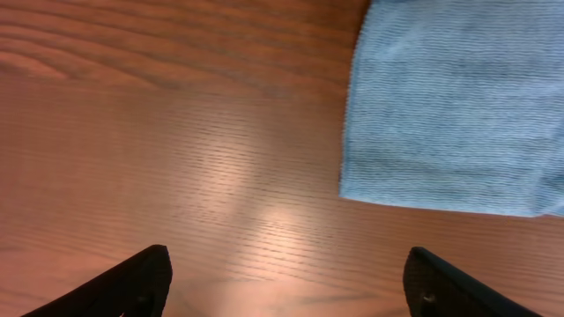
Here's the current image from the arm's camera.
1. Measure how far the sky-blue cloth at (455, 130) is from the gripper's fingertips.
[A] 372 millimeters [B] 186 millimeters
B
